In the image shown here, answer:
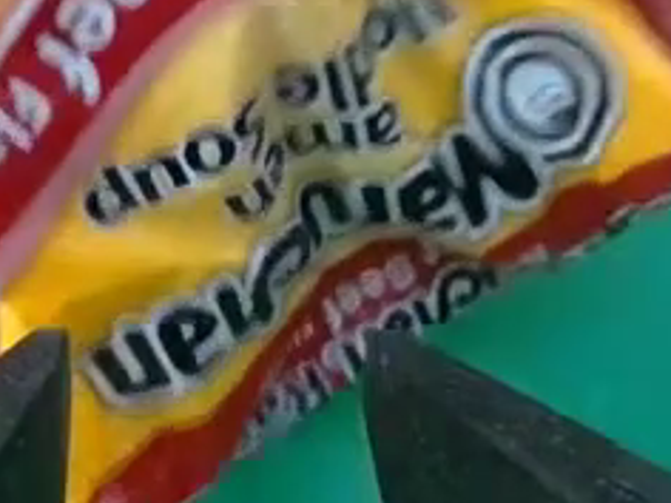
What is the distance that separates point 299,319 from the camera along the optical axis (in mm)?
138

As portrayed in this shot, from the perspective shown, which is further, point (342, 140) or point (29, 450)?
point (342, 140)

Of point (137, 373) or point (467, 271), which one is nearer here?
point (137, 373)

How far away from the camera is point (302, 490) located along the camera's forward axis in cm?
17.8

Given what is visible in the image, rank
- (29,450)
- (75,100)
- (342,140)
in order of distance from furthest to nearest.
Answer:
(342,140) → (75,100) → (29,450)

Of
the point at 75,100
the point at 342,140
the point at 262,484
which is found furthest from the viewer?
the point at 262,484

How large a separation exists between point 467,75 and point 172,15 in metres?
0.046

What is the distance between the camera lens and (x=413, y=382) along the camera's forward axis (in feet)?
0.309

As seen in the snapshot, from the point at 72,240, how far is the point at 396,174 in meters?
0.048

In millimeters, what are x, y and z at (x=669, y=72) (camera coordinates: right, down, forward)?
(46, -25, 141)

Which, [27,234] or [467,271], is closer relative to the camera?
[27,234]

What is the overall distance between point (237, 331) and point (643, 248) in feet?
0.356

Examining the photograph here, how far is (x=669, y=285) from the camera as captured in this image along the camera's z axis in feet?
0.661

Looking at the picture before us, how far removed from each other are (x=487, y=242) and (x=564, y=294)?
0.204 ft

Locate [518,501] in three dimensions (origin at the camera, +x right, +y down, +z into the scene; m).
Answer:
(0.014, 0.019, 0.077)

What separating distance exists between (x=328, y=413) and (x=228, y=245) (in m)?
0.071

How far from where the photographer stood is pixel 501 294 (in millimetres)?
198

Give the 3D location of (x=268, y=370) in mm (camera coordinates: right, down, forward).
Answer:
(-10, 17, 137)

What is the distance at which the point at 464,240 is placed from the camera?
0.141 metres

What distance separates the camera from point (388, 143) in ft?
0.437

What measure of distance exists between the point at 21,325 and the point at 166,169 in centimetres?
2.7

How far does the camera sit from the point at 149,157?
11.2 cm

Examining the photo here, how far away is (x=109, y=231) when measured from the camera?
11.4 cm
